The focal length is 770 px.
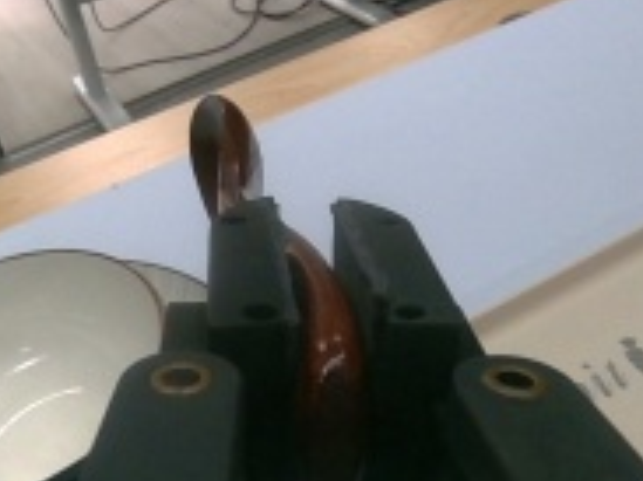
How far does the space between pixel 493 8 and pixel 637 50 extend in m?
0.143

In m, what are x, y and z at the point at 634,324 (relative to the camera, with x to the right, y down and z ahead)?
(0.132, 0.036, 0.335)

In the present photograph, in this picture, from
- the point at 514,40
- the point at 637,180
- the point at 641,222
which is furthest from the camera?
the point at 514,40

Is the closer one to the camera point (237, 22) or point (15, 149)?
point (15, 149)

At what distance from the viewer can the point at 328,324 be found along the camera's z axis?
95 mm

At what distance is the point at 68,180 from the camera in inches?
19.99

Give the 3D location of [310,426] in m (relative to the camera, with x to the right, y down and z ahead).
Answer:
(-0.001, 0.022, 0.090)

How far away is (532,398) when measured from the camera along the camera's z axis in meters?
0.076

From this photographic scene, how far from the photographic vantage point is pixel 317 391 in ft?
0.295

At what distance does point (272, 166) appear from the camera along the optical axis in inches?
18.18

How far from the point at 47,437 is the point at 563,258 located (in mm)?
250

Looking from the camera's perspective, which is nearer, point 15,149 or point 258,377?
point 258,377

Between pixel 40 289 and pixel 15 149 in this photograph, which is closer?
pixel 40 289

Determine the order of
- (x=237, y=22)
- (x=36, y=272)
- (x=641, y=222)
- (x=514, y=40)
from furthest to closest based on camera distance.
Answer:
1. (x=237, y=22)
2. (x=514, y=40)
3. (x=641, y=222)
4. (x=36, y=272)

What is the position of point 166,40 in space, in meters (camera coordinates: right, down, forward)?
(-0.445, -0.569, 2.177)

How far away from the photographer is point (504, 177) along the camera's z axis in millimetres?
431

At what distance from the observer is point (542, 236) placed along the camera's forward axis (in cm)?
39.1

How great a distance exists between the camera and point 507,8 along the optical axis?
62.7 centimetres

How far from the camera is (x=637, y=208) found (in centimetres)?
39.9

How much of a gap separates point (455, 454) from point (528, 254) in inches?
12.46

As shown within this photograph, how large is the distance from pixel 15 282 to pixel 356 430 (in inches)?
9.37

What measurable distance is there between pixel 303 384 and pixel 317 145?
39.1 centimetres

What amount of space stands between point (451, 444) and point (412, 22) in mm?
592
